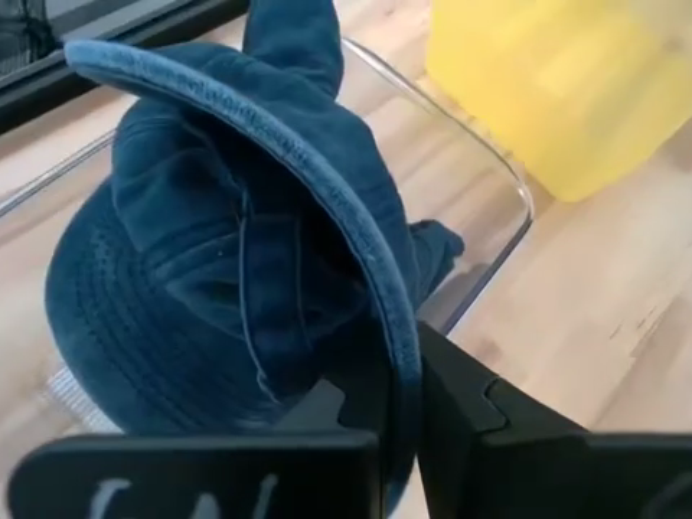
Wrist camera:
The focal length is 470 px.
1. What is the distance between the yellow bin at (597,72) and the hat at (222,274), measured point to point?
They're about 17.0 inches apart.
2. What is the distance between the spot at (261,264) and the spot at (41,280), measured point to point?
They're about 8.8 inches apart.
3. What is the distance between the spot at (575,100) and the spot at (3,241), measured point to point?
They're about 17.2 inches apart.
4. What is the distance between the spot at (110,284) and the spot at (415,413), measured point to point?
They're about 3.5 inches apart.
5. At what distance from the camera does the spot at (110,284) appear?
About 5.0 inches from the camera.
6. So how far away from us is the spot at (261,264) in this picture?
Around 4.3 inches.
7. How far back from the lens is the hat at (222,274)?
4.5 inches, roughly.
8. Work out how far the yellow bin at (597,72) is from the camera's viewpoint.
It's 16.4 inches away.
